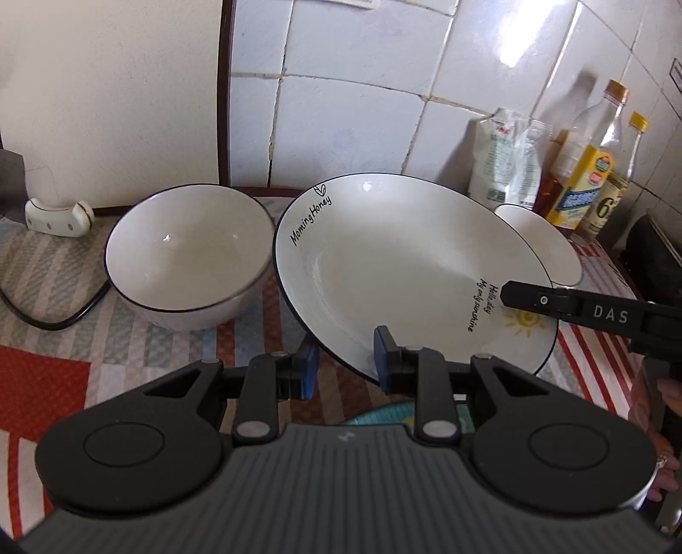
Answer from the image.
closer one? the striped cloth at (128, 337) / the spot at (356, 72) The striped cloth at (128, 337)
how far is the plate at (397, 264) from the striped cloth at (128, 337) in real life
Round it. Roughly 0.20 m
Which has more distance from the camera: the spot at (268, 318) or the spot at (425, 160)? The spot at (425, 160)
